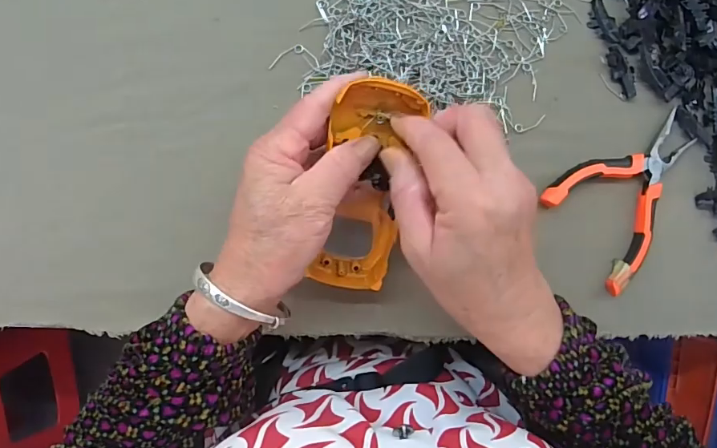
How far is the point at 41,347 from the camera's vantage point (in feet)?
2.622

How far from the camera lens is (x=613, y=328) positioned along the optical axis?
1.141 feet

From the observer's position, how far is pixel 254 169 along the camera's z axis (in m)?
0.255

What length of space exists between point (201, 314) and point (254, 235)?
55mm

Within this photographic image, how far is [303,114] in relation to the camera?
10.40 inches

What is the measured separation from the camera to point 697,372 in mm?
528

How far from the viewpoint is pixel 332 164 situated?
0.264 metres

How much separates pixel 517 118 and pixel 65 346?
2.990 feet

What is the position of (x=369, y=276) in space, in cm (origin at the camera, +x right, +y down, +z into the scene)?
(0.7, 3.3, 31.6)

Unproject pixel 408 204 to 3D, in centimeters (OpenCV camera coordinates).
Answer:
(2.6, -1.0, 25.9)

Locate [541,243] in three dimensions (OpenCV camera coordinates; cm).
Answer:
(13.5, 1.1, 34.8)

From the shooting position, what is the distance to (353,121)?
0.286m

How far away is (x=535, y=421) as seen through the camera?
0.925ft

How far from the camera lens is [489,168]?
23.9cm
